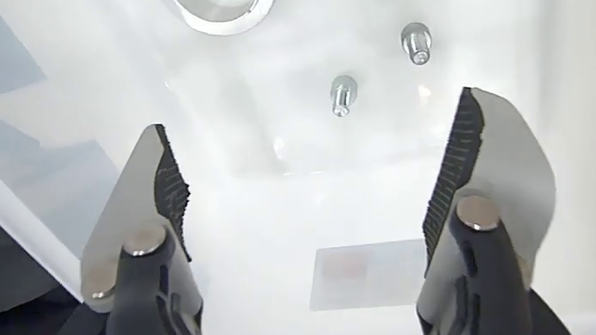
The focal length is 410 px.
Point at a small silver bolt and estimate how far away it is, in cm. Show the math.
Position in the image: (416, 39)
Edges: (416, 22), (416, 64)
Apparent span = 64 - 22 = 42 px
Real span ~ 1.8 cm
Depth = focal length * real span / apparent span = 410 * 1.8 / 42 = 17.6 cm
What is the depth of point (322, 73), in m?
0.194
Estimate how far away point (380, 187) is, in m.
0.239
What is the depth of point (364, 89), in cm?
19.8
